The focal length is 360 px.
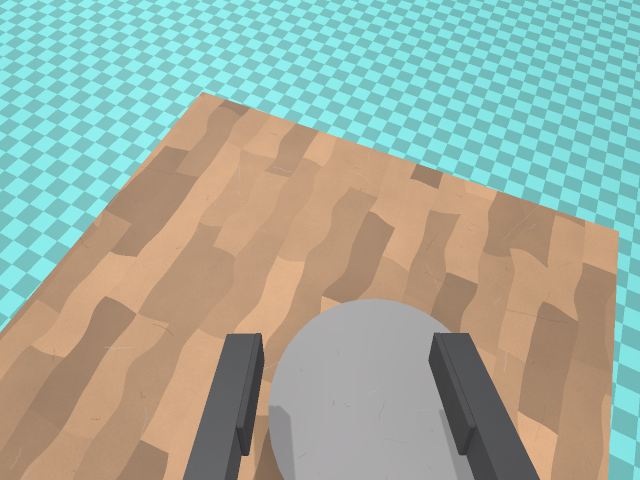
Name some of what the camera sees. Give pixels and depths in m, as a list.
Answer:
- coaster [362,399]: 0.156 m

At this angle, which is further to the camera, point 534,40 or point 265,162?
point 534,40

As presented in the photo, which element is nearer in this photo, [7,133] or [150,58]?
[7,133]

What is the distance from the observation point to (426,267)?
0.189 metres

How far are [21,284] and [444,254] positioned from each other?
0.706 ft

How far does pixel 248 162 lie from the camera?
219mm

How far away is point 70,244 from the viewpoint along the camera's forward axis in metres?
0.191

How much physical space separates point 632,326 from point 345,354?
5.60 inches

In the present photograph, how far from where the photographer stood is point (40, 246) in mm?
190

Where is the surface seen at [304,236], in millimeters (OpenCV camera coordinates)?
(-8, -2, 196)

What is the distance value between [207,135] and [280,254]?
96mm

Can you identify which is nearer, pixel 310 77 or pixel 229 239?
pixel 229 239

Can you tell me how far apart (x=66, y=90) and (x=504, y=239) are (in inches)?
11.49

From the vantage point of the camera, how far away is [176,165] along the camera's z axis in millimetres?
216

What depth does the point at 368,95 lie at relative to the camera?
9.77 inches

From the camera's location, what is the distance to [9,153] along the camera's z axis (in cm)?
21.8

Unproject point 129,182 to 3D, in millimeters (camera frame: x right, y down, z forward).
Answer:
(-110, -33, 210)

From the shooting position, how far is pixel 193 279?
0.183 meters
